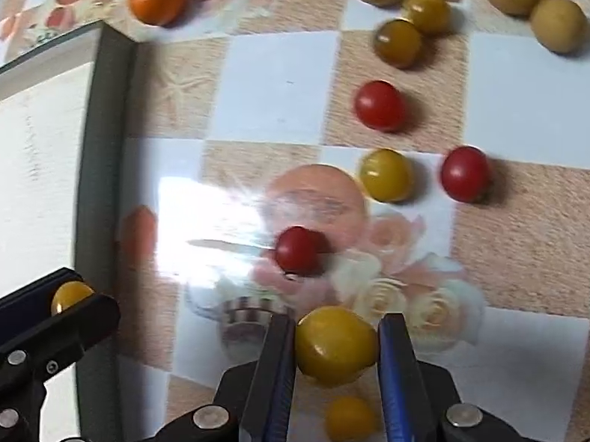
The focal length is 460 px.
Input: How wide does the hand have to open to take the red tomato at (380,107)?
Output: approximately 22 mm
